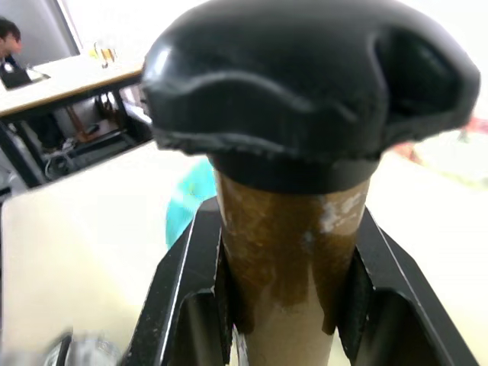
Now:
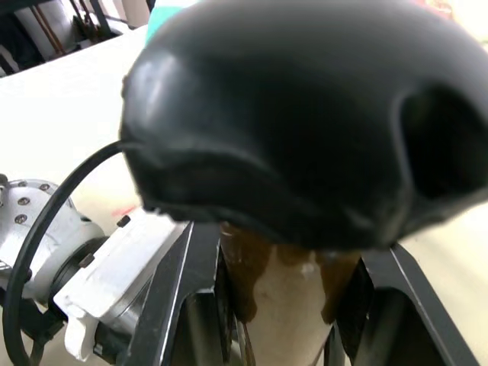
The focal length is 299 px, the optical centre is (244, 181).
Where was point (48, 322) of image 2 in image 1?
out of view
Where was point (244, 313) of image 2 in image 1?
on the gripper
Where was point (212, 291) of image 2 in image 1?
on the gripper
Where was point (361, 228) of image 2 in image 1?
on the gripper
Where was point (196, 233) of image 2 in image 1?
on the gripper
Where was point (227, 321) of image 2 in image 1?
on the gripper
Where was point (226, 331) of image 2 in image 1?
on the gripper
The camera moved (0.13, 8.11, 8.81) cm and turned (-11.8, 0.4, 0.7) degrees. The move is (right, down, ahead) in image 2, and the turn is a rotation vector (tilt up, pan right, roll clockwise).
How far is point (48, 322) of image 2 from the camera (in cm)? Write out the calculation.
In image 1: out of view, so can't triangulate
Depth by eye ≈ 14.4 cm
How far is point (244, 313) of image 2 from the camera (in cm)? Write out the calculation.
In image 1: it moves with the camera, so can't triangulate
Depth by eye ≈ 6.5 cm
